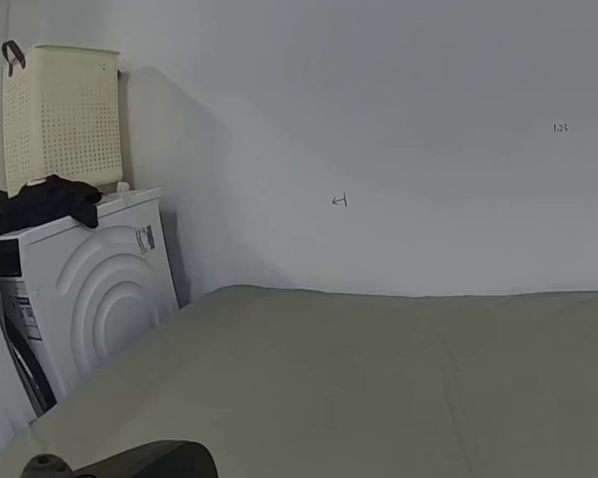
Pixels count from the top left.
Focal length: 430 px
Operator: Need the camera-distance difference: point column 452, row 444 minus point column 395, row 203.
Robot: about -0.659 m
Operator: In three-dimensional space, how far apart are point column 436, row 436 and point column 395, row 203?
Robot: about 0.754 m
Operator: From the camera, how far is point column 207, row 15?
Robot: about 1.334 m
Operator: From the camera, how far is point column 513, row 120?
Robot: about 1.028 m
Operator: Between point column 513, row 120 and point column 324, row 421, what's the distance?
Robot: about 0.897 m
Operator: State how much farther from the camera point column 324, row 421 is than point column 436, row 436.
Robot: about 0.096 m
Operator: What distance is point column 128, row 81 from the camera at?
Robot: about 1.518 m
